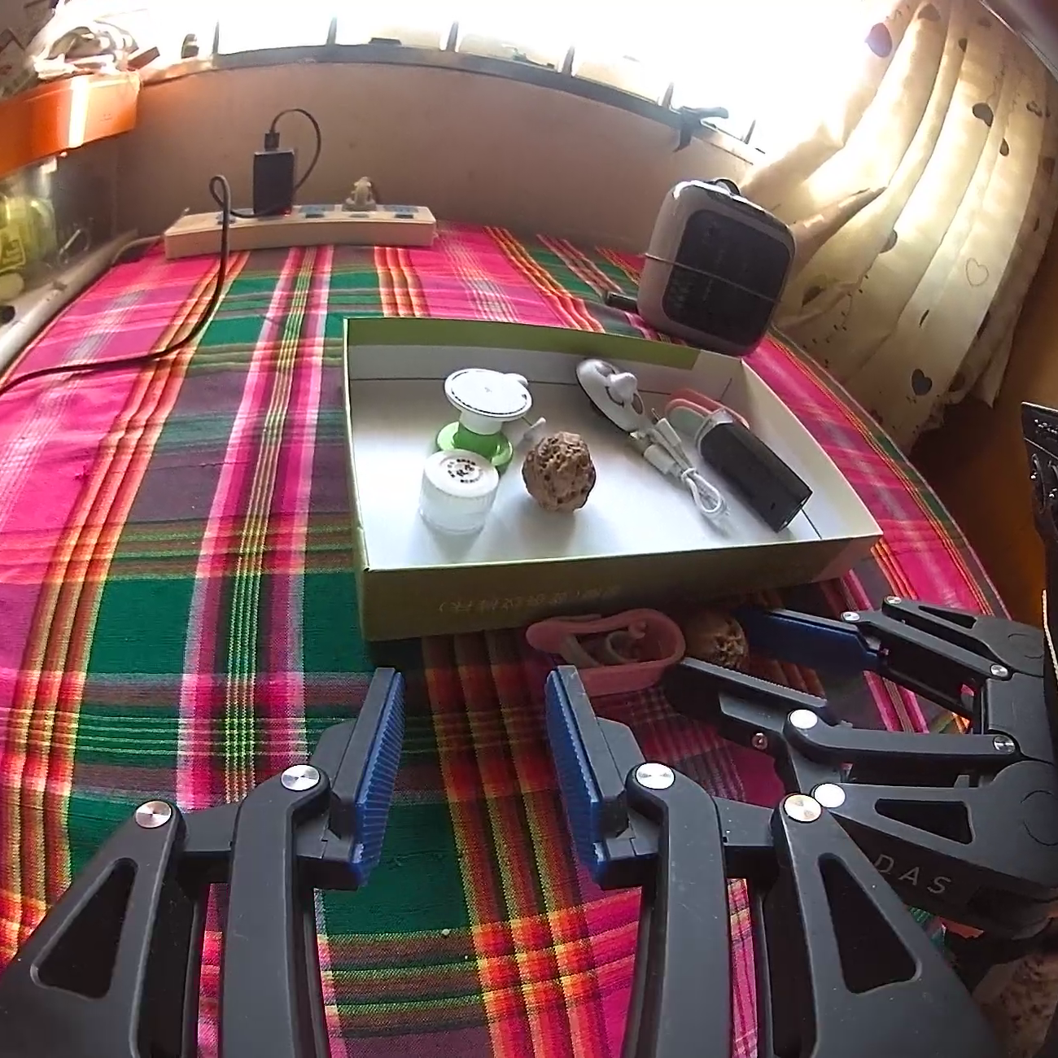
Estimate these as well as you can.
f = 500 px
Would the pink clip located at x=647, y=637 have to shift right in the image to move horizontally toward the power strip located at x=312, y=225? Return JSON.
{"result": "no"}
If this camera image were flipped horizontally twice, which side of the power strip located at x=312, y=225 would the pink clip located at x=647, y=637 be on: left or right? Return JSON.
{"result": "right"}
If the brown pitted nut located at x=557, y=465 and the power strip located at x=312, y=225 swapped places, would the brown pitted nut located at x=557, y=465 look smaller to the camera afterward? Return JSON.
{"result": "yes"}
